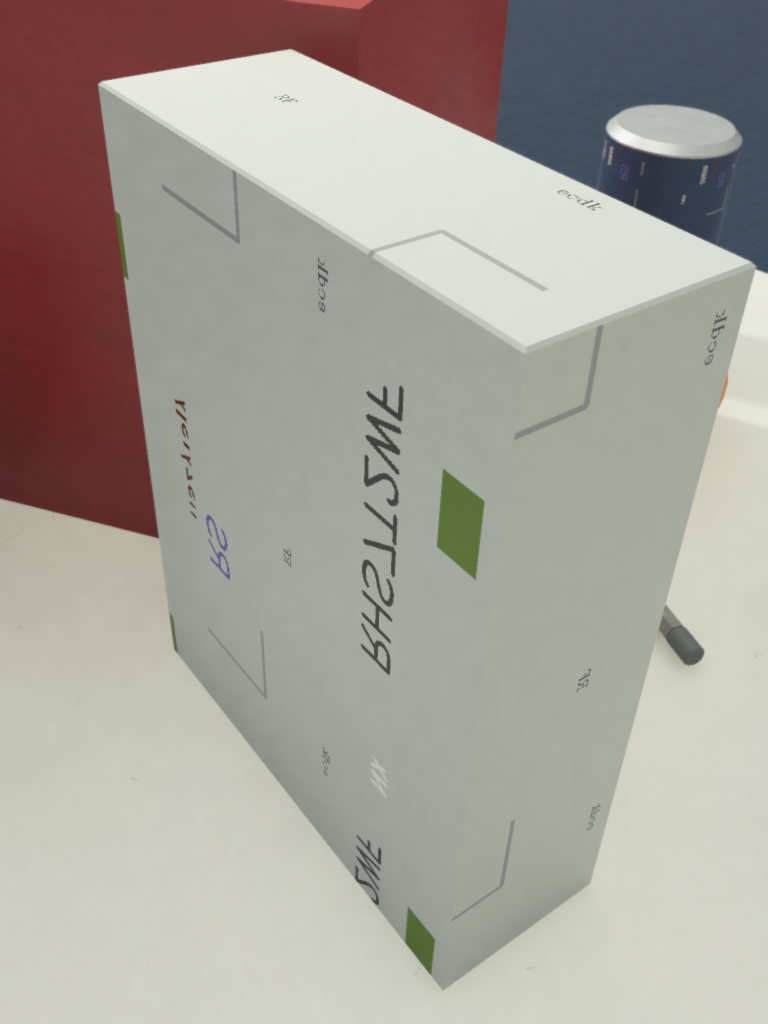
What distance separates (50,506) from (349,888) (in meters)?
0.226

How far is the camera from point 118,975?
305 millimetres

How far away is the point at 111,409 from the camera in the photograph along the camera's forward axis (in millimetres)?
419

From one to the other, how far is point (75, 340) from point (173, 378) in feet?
0.387

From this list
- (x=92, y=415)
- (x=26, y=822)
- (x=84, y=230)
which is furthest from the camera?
(x=92, y=415)

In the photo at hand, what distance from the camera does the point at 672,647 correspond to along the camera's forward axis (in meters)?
0.409

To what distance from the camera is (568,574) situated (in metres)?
0.220

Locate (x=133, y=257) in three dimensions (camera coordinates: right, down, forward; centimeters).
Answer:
(-7.0, -7.1, 29.6)

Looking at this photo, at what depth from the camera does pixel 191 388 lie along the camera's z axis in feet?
0.971

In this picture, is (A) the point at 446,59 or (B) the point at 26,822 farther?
(A) the point at 446,59

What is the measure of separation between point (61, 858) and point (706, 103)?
9.881ft

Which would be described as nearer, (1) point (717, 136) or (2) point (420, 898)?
(2) point (420, 898)

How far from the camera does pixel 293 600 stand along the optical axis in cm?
29.0

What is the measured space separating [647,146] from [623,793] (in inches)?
12.19

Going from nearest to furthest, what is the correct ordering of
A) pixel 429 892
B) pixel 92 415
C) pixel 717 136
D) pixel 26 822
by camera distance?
pixel 429 892 < pixel 26 822 < pixel 92 415 < pixel 717 136

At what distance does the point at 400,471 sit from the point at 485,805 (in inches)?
3.51

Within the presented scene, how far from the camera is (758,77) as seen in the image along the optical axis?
3.105 metres

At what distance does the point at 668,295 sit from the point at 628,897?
0.696 feet

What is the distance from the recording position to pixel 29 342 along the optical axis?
41.2cm

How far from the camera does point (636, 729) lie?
38.1 centimetres

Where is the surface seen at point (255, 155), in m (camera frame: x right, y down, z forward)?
(-0.029, -0.079, 0.236)

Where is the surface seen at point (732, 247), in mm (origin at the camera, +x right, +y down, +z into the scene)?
(715, -543, 2181)
